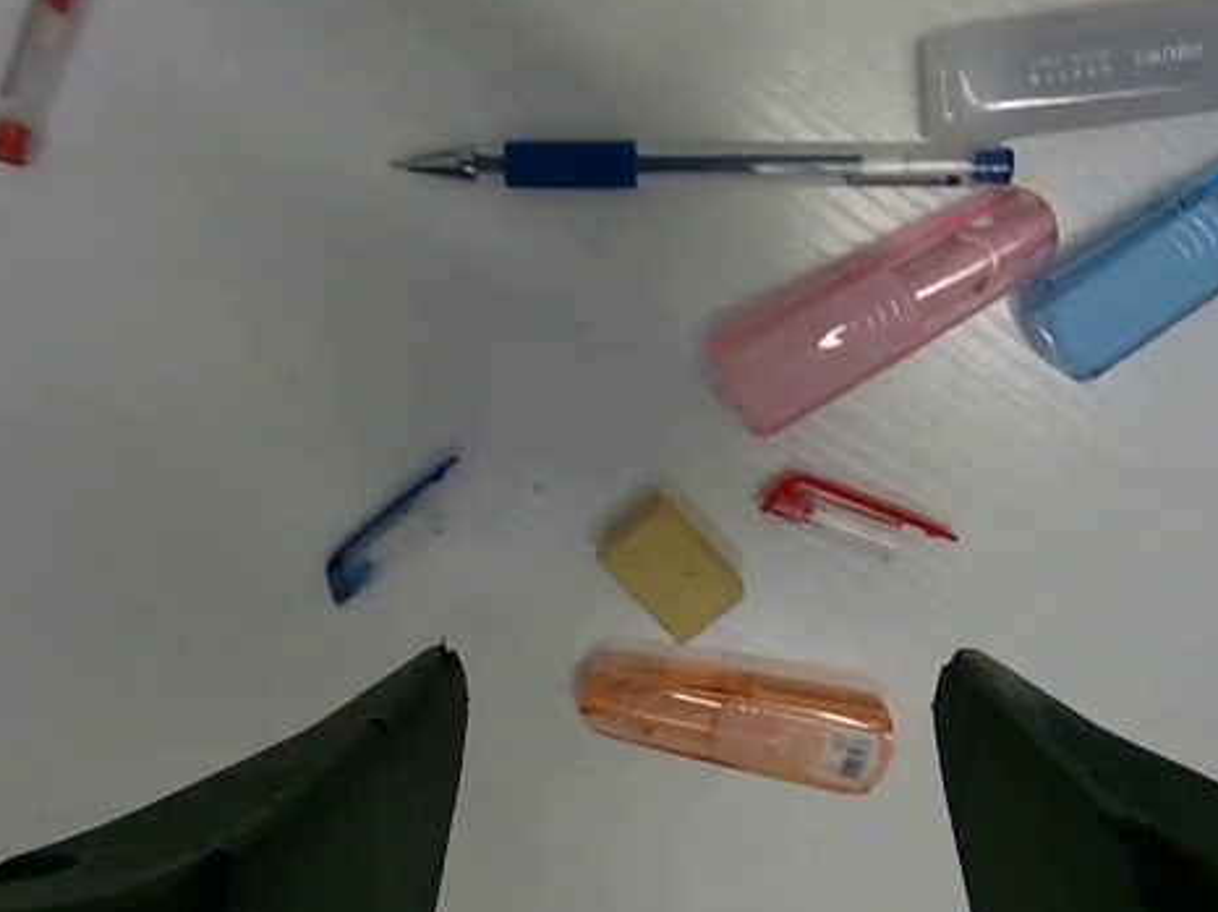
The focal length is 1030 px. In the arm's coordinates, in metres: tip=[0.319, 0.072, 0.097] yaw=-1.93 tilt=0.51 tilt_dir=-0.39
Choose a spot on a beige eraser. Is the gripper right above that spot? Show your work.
Beige eraser: pixel (657, 550)
Spot straight below the gripper: (696, 451)
Offset right in the image ≈ -0.011 m
Offset up in the image ≈ -0.022 m
Image right, in the arm's axes = (cos(yaw), sin(yaw)) = (cos(-1.93), sin(-1.93)) = (-0.352, -0.936)
Image up, in the arm's axes = (-sin(yaw), cos(yaw)) = (0.936, -0.352)
Move = offset right · image right + offset up · image up = -0.011 · (-0.352, -0.936) + (-0.022) · (0.936, -0.352) = (-0.017, 0.018) m
Goal = tip + move = (0.319, 0.072) + (-0.017, 0.018) = (0.302, 0.090) m
Distance to move = √((-0.017)² + 0.018²) = 0.025 m
Lined up (within 0.02 m)? 0.025 ≥ 0.02, so no
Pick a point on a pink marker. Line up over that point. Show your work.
Pink marker: pixel (832, 333)
Spot straight below the gripper: (696, 451)
Offset right in the image ≈ 0.031 m
Offset up in the image ≈ 0.031 m
Image right, in the arm's axes = (cos(yaw), sin(yaw)) = (cos(-1.93), sin(-1.93)) = (-0.352, -0.936)
Image up, in the arm's axes = (-sin(yaw), cos(yaw)) = (0.936, -0.352)
Move = offset right · image right + offset up · image up = 0.031 · (-0.352, -0.936) + 0.031 · (0.936, -0.352) = (0.018, -0.040) m
Goal = tip + move = (0.319, 0.072) + (0.018, -0.040) = (0.337, 0.032) m
Distance to move = √(0.018² + (-0.040)²) = 0.044 m
Lined up to begin with (within 0.02 m)? 0.044 ≥ 0.02, so no
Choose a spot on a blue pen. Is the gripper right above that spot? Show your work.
Blue pen: pixel (1146, 275)
Spot straight below the gripper: (696, 451)
Offset right in the image ≈ 0.102 m
Offset up in the image ≈ 0.045 m
Image right, in the arm's axes = (cos(yaw), sin(yaw)) = (cos(-1.93), sin(-1.93)) = (-0.352, -0.936)
Image up, in the arm's axes = (-sin(yaw), cos(yaw)) = (0.936, -0.352)
Move = offset right · image right + offset up · image up = 0.102 · (-0.352, -0.936) + 0.045 · (0.936, -0.352) = (0.006, -0.111) m
Goal = tip + move = (0.319, 0.072) + (0.006, -0.111) = (0.325, -0.039) m
Distance to move = √(0.006² + (-0.111)²) = 0.111 m
Lined up (within 0.02 m)? 0.111 ≥ 0.02, so no
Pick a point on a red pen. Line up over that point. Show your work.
Red pen: pixel (48, 27)
Spot straight below the gripper: (696, 451)
Offset right in the image ≈ -0.138 m
Offset up in the image ≈ 0.097 m
Image right, in the arm's axes = (cos(yaw), sin(yaw)) = (cos(-1.93), sin(-1.93)) = (-0.352, -0.936)
Image up, in the arm's axes = (-sin(yaw), cos(yaw)) = (0.936, -0.352)
Move = offset right · image right + offset up · image up = -0.138 · (-0.352, -0.936) + 0.097 · (0.936, -0.352) = (0.139, 0.095) m
Goal = tip + move = (0.319, 0.072) + (0.139, 0.095) = (0.458, 0.167) m
Distance to move = √(0.139² + 0.095²) = 0.168 m
Lined up to begin with (within 0.02 m)? 0.168 ≥ 0.02, so no
